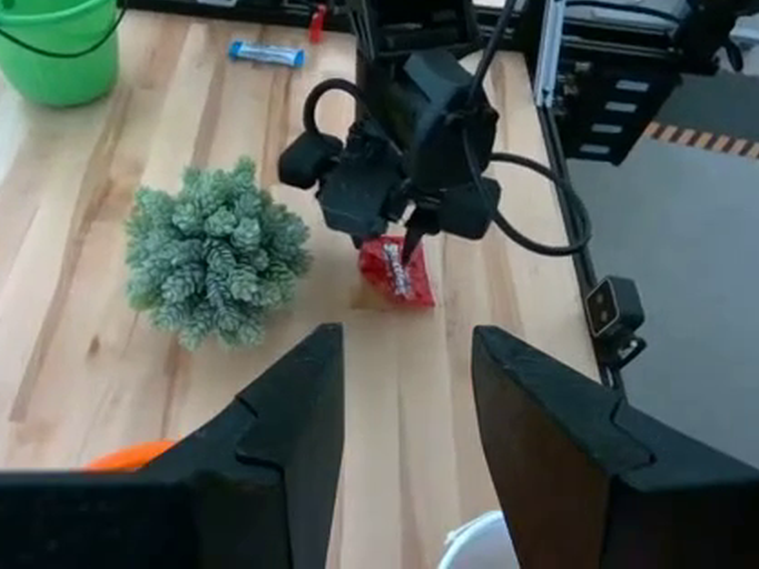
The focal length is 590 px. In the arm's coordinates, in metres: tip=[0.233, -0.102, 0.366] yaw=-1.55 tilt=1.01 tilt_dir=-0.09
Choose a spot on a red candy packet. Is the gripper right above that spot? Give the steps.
Red candy packet: at (398, 280)
Where the gripper would land: below the image
Offset right in the image ≈ 0.085 m
Offset up in the image ≈ 0.258 m
Image right, in the arm's axes = (cos(yaw), sin(yaw)) = (cos(-1.55), sin(-1.55)) = (0.021, -1.000)
Image up, in the arm's axes = (-sin(yaw), cos(yaw)) = (1.000, 0.021)
Move = offset right · image right + offset up · image up = 0.085 · (0.021, -1.000) + 0.258 · (1.000, 0.021) = (0.260, -0.080) m
New position = tip + move = (0.233, -0.102) + (0.260, -0.080) = (0.493, -0.182) m
Distance to move = √(0.260² + (-0.080)²) = 0.272 m
Lined up (within 0.02 m)? 0.272 ≥ 0.02, so no
